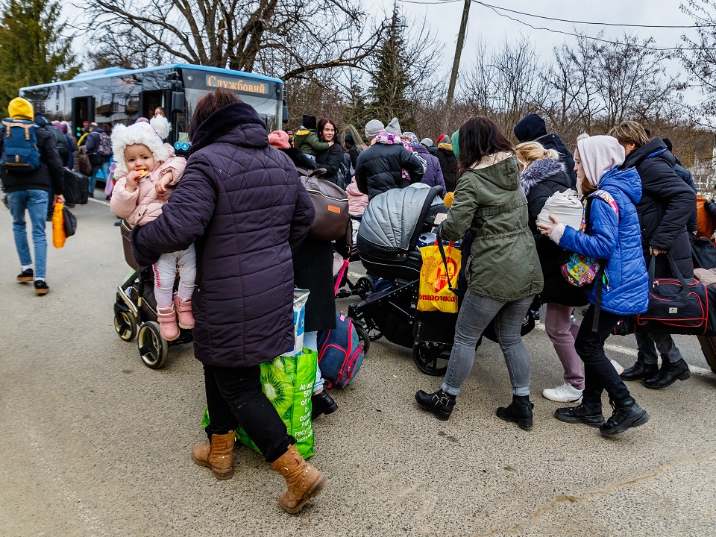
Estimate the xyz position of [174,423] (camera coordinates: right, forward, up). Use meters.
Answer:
(-1.15, 3.33, -0.97)

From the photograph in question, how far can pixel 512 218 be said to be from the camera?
3343 mm

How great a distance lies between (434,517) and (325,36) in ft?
57.1

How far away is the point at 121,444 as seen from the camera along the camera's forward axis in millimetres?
3077

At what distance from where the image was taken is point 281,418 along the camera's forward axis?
113 inches

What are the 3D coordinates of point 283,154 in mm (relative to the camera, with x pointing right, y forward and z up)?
(-382, 2731, 587)

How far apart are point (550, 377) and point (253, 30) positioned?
17629mm

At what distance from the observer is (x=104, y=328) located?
483 centimetres

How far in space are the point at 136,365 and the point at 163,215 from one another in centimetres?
224

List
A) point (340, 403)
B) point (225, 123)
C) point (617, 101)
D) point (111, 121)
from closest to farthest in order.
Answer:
point (225, 123) → point (340, 403) → point (111, 121) → point (617, 101)

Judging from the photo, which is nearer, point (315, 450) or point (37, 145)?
point (315, 450)

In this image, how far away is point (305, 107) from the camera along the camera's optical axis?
1839cm

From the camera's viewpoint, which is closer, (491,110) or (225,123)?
(225,123)

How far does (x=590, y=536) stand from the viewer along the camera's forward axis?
2.58 metres

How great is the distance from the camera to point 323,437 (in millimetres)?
3292

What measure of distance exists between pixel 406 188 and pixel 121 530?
3101 mm

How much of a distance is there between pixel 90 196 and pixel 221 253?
1273 centimetres

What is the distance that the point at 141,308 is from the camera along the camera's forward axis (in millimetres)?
4209

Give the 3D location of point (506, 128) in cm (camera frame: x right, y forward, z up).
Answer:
(502, 1820, 473)

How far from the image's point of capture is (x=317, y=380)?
3.45m

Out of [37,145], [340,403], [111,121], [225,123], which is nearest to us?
[225,123]

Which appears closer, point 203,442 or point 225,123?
point 225,123

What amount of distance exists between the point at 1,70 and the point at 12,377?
2769 centimetres
